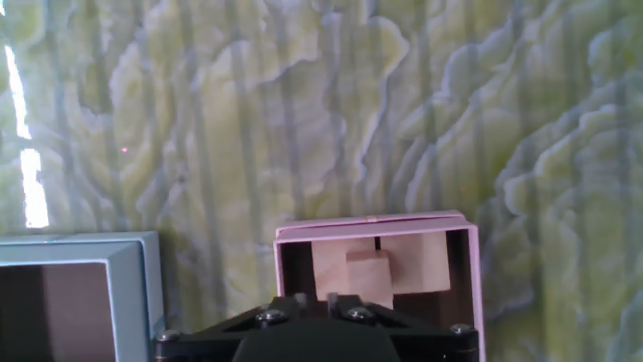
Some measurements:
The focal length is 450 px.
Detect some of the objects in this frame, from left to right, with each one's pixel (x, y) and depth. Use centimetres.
1. light blue box: [131, 260], 36.2 cm
2. wooden block: [329, 257], 34.2 cm
3. wooden block: [369, 273], 33.2 cm
4. wooden block: [418, 262], 33.9 cm
5. pink box: [462, 303], 35.2 cm

